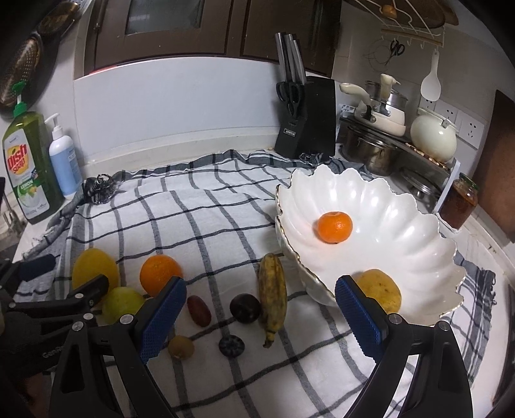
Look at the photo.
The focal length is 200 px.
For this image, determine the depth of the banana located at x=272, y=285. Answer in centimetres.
Close to 17.7 centimetres.

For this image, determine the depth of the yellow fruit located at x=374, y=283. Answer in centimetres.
Close to 16.4 centimetres.

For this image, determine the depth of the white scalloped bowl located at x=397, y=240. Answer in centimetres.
Close to 27.4 centimetres.

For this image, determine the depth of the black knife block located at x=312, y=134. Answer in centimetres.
Close to 44.7 centimetres.

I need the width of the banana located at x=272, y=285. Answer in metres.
I'd put it at 0.024 metres.

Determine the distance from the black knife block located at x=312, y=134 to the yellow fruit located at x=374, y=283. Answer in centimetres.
That's roughly 39.6 centimetres.

